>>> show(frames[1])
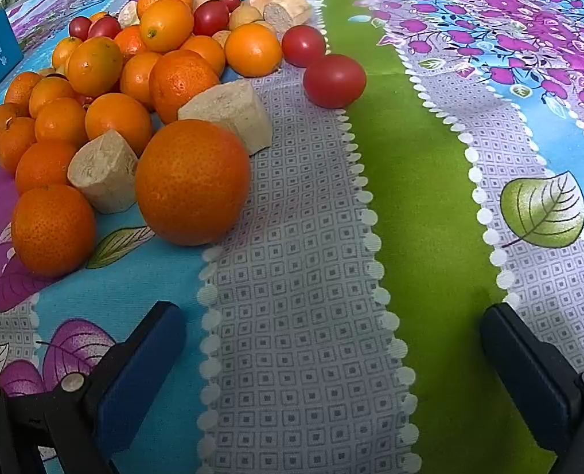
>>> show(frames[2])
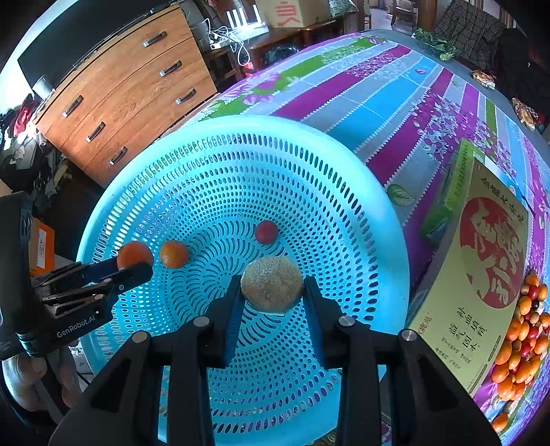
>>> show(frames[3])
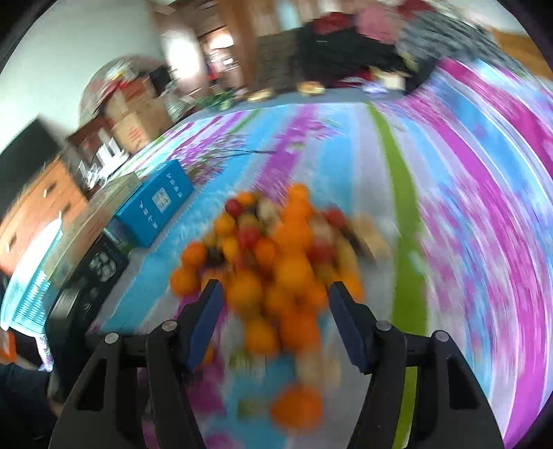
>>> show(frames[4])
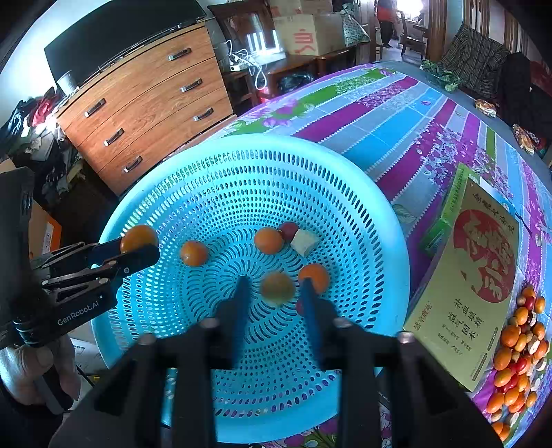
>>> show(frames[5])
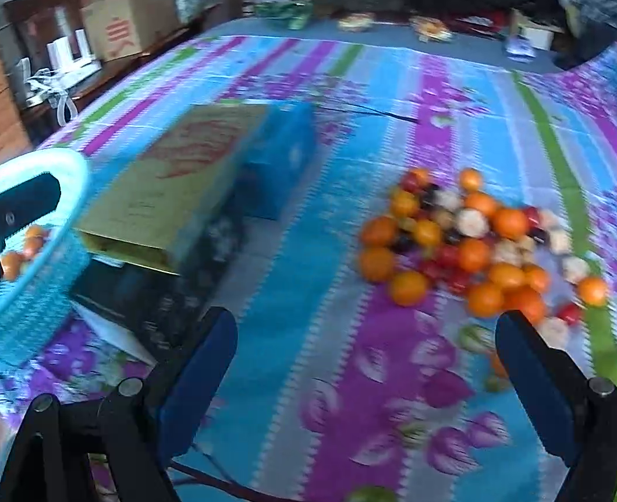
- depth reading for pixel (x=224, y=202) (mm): 355
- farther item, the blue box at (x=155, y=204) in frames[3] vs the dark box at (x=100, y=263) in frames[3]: blue box
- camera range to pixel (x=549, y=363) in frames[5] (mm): 75
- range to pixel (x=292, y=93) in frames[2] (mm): 389
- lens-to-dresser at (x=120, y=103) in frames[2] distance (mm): 606
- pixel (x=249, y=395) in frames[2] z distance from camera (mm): 170
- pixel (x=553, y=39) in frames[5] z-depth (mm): 995
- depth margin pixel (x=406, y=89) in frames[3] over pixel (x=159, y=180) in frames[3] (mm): 302
